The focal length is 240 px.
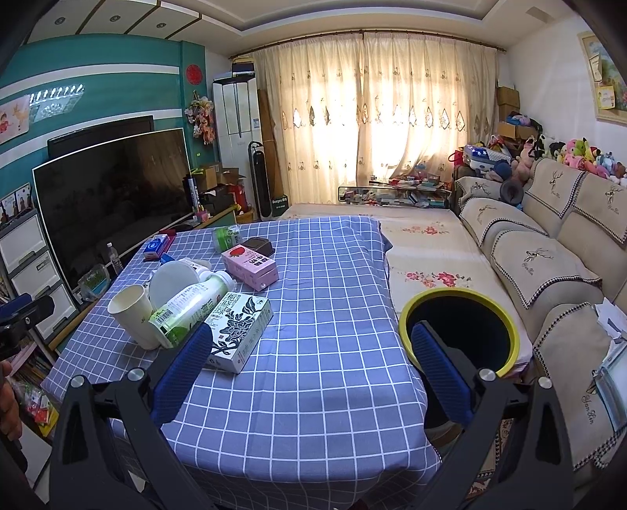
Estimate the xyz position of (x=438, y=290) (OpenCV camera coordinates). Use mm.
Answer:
(253, 67, 428)

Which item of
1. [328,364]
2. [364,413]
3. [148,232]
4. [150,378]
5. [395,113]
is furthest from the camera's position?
[395,113]

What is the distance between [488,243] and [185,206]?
2474 mm

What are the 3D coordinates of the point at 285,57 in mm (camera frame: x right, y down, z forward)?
(-313, -2459, 2229)

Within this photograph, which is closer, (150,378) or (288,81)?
(150,378)

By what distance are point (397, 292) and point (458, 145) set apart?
2.23m

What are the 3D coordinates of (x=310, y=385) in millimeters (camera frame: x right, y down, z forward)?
(-1, 143, 241)

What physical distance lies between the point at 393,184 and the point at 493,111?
5.451 feet

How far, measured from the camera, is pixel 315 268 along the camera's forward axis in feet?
1.49

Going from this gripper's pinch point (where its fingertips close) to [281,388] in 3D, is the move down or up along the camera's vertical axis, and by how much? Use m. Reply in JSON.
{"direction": "down", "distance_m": 0.110}

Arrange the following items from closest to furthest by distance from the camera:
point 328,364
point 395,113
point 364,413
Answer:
point 364,413, point 328,364, point 395,113

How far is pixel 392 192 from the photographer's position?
2517 millimetres

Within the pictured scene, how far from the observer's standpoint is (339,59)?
83.16 inches

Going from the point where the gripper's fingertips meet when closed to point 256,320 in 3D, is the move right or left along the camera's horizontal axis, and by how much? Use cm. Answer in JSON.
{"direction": "left", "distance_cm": 7.2}

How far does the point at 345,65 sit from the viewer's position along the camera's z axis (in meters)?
2.14

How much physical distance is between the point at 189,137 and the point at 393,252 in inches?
89.19

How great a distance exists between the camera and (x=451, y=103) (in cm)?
200.9

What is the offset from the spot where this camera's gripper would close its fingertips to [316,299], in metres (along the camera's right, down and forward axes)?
(0.008, 0.030, 0.246)

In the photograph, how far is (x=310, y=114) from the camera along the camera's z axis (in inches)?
100.58

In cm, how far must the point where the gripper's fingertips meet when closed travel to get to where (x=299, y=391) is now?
15.3

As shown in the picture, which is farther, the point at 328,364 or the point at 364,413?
the point at 328,364

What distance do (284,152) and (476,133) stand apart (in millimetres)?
2425

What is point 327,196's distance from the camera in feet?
9.75

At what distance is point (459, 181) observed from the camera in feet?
6.18

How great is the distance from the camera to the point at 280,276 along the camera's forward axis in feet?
1.43

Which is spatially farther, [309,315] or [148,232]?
[148,232]

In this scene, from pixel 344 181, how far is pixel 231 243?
99.63 inches
